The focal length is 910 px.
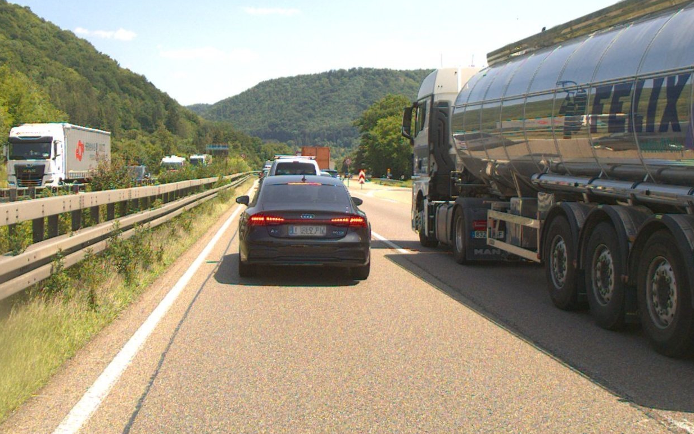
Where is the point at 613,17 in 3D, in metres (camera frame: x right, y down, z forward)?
(3.23, -2.31, 11.14)

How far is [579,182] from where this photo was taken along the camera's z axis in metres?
10.5

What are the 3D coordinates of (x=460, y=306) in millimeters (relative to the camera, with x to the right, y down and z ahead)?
(1301, 971, 10621)

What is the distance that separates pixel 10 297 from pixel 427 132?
1255 cm

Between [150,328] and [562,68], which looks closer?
[150,328]

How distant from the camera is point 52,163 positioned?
4652cm

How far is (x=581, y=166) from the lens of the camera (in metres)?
11.0

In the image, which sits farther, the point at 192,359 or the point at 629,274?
the point at 629,274

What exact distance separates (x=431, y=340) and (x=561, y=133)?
12.7 feet

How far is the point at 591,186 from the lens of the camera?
1022cm

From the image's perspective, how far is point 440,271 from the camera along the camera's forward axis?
14.5 metres

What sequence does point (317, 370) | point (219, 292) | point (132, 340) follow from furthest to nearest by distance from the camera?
point (219, 292)
point (132, 340)
point (317, 370)

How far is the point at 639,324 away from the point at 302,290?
4.43 meters

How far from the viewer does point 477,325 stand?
9.38 metres

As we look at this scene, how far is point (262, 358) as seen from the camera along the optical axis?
7.48m

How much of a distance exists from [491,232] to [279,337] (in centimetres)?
681

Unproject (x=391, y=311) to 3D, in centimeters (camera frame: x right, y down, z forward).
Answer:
(49, 100, 1014)

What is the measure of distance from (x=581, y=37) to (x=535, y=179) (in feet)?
7.22

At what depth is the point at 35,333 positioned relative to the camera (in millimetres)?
7325

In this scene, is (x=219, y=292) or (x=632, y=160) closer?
(x=632, y=160)

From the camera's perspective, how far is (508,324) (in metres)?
9.51

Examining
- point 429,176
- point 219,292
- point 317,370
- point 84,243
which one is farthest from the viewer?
point 429,176

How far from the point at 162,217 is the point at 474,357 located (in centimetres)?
1166
